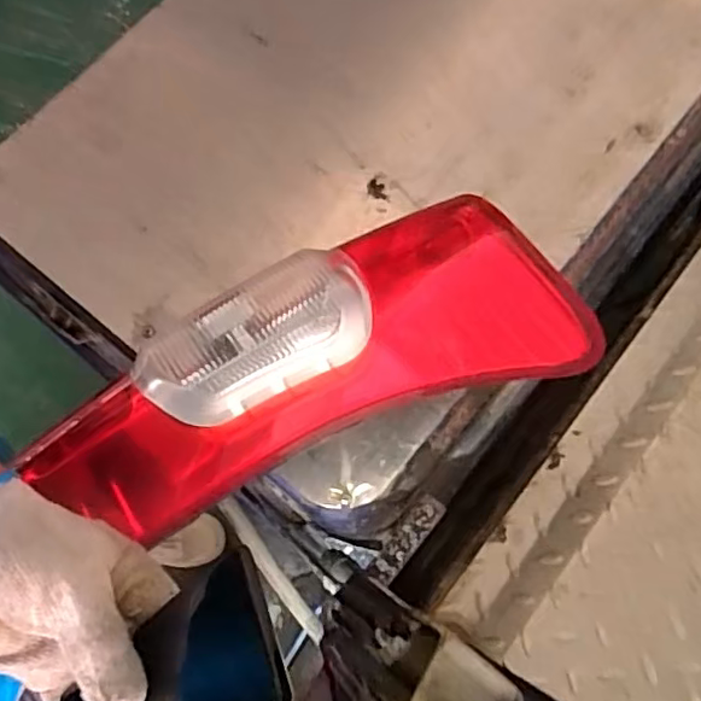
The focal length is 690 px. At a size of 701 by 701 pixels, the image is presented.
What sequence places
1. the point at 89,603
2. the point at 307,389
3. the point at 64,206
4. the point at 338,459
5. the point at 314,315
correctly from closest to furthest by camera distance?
the point at 89,603 < the point at 307,389 < the point at 314,315 < the point at 338,459 < the point at 64,206

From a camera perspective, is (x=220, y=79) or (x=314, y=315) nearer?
(x=314, y=315)

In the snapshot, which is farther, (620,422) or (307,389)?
(620,422)

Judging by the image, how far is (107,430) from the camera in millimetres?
450

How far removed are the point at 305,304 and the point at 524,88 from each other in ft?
1.142

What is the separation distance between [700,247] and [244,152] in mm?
426

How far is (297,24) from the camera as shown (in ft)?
2.259

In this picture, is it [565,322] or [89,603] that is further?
[565,322]

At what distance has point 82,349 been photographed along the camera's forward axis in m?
0.653

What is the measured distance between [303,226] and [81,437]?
284 mm

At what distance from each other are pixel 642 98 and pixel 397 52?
240 mm

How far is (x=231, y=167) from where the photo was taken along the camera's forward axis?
2.127ft

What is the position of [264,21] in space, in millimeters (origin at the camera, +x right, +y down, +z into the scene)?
(-86, -330, 688)

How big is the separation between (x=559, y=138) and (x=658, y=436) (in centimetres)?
29.2

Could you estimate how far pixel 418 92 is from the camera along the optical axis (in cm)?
66.6

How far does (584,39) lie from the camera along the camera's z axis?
2.295 ft

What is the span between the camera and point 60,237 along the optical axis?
0.613 meters

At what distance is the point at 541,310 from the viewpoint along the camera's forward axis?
18.35 inches

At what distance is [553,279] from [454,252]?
75 millimetres

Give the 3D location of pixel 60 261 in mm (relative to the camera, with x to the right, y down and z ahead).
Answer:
(-256, -79, 603)

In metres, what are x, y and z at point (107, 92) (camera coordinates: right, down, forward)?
(-0.238, -0.253, 0.669)

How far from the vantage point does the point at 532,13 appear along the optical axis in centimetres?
68.8

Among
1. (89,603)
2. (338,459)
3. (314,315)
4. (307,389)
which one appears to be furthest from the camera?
(338,459)
